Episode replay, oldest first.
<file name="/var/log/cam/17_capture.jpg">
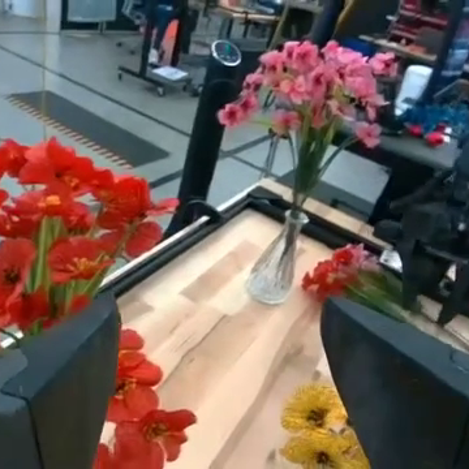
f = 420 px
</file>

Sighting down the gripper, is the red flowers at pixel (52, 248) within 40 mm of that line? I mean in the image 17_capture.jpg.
no
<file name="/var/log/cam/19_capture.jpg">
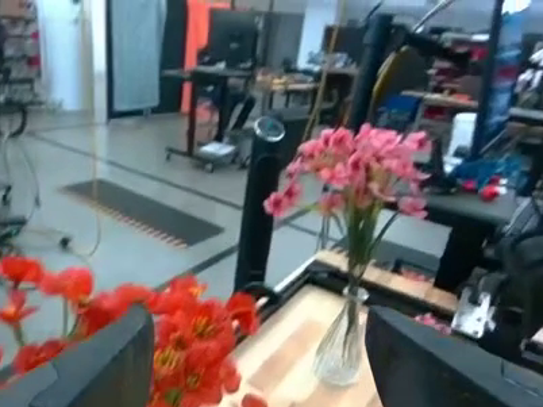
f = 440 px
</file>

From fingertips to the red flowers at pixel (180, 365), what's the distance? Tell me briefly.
The separation between the fingertips and the red flowers at pixel (180, 365) measures 127 mm.
